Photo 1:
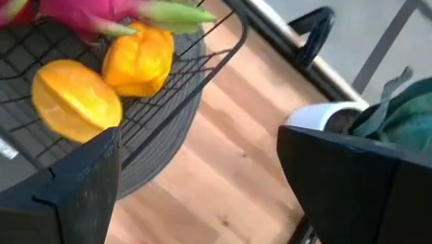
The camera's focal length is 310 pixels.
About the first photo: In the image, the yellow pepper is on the left.
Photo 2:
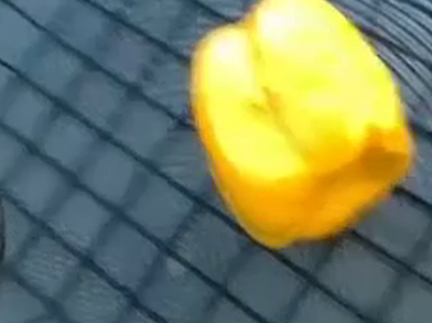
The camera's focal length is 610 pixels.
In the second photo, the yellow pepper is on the right.
